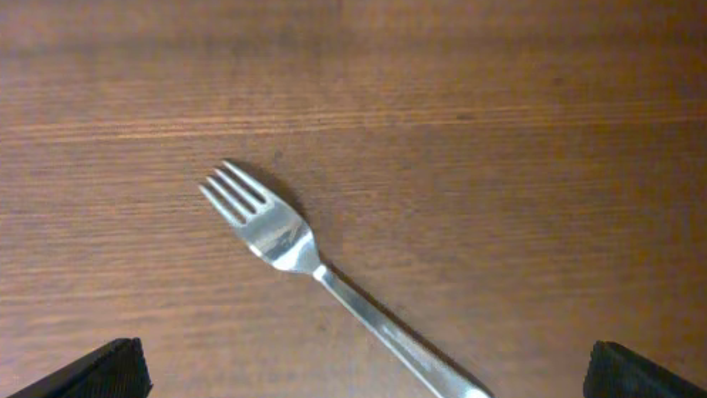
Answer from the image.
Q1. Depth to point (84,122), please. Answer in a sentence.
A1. From the viewpoint of this photo, point (84,122) is 22.6 centimeters away.

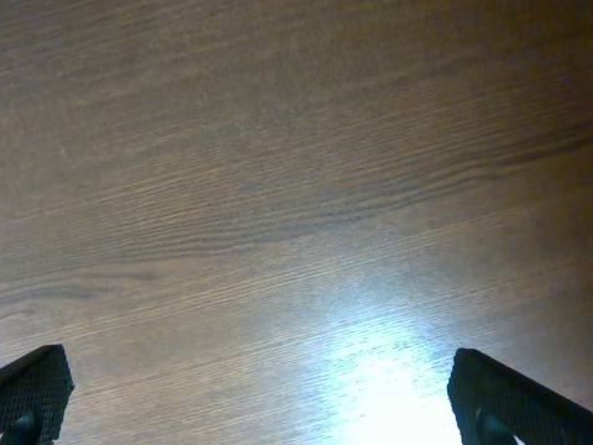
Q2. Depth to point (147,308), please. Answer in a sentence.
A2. From the viewpoint of this photo, point (147,308) is 29.0 centimeters away.

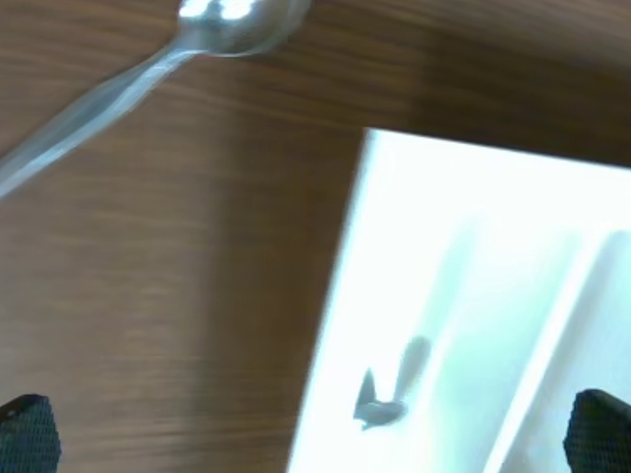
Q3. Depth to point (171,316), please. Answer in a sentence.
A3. From the viewpoint of this photo, point (171,316) is 21.8 centimeters away.

